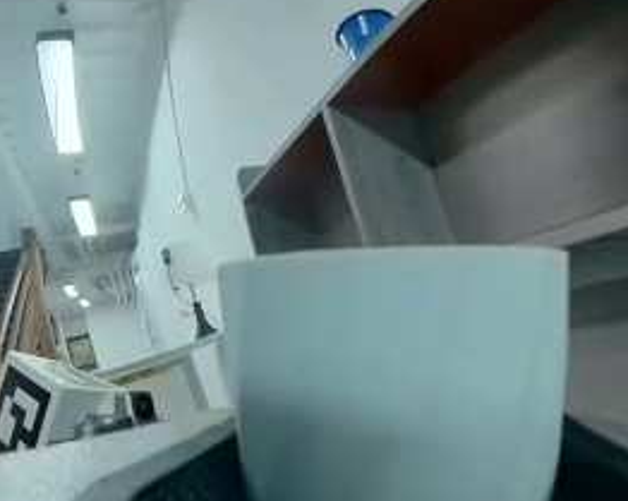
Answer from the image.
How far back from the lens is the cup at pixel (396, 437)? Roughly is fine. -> 7 cm or so.
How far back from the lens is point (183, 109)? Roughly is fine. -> 153 cm or so.
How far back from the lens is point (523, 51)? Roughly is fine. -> 29 cm or so.
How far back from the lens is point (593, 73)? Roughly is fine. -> 24 cm or so.
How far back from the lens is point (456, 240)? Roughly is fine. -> 42 cm or so.
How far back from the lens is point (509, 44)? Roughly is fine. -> 30 cm or so.
